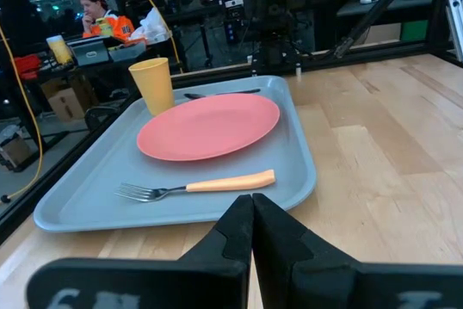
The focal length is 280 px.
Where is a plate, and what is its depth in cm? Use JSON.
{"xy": [216, 124], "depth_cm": 49.9}
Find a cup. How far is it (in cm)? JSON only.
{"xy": [149, 71], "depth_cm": 53.7}
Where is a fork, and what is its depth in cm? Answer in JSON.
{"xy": [254, 181], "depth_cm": 32.7}
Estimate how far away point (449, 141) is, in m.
0.344
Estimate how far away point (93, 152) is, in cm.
46.1
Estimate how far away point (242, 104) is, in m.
0.529
